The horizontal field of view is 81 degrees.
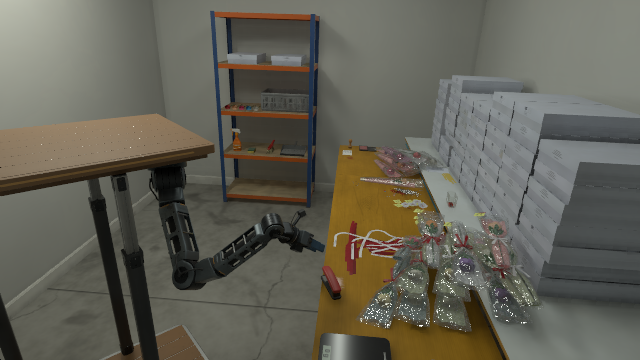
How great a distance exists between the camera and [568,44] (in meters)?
2.066

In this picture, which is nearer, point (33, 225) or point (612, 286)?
point (612, 286)

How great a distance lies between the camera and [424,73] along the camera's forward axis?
368.0cm

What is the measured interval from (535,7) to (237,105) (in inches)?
103.22

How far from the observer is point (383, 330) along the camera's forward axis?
126.2 centimetres

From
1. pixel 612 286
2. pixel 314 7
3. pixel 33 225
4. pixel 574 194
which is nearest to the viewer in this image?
pixel 574 194

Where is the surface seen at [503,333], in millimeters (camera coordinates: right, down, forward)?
(583, 488, 1199)

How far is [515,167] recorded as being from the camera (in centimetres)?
159.2

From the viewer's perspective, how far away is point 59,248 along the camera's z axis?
8.678 feet

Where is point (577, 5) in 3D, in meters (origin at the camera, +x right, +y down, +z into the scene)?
(1.369, -0.928, 2.004)

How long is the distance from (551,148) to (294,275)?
193.1 centimetres

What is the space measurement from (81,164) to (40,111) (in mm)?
1814

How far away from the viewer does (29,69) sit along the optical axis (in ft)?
7.576

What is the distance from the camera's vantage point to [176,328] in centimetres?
205.6

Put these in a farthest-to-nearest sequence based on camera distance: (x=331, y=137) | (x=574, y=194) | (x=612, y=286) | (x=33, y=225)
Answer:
(x=331, y=137) > (x=33, y=225) > (x=612, y=286) > (x=574, y=194)

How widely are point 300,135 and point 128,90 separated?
1.667 meters

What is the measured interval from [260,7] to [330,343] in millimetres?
3287

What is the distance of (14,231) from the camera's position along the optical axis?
89.51 inches

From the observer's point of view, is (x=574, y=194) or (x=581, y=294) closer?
(x=574, y=194)

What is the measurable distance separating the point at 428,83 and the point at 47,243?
3419 millimetres

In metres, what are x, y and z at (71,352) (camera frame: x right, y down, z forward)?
(-1.356, 0.941, 2.057)

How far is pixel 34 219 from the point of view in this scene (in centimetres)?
241.5

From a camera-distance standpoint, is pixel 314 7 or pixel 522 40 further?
pixel 314 7
